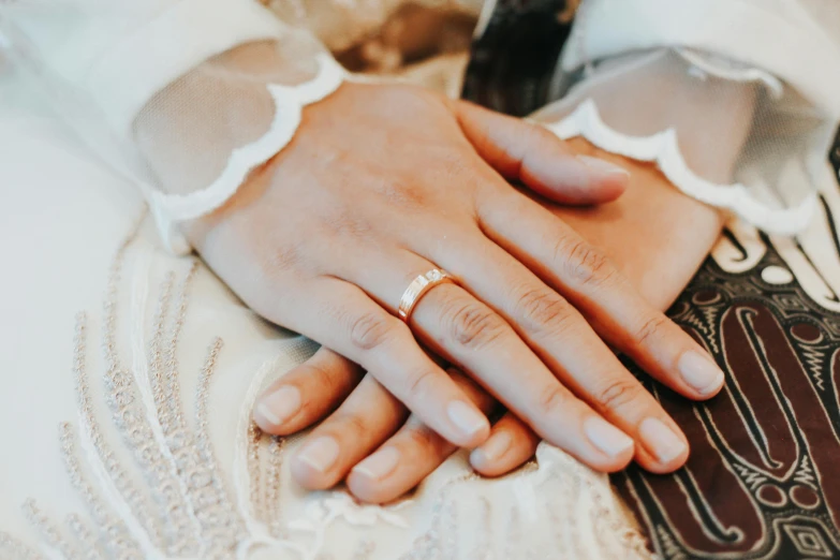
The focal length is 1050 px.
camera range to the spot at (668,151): 38.8 cm.
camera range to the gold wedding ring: 34.4 cm.
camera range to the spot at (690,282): 38.2 cm.
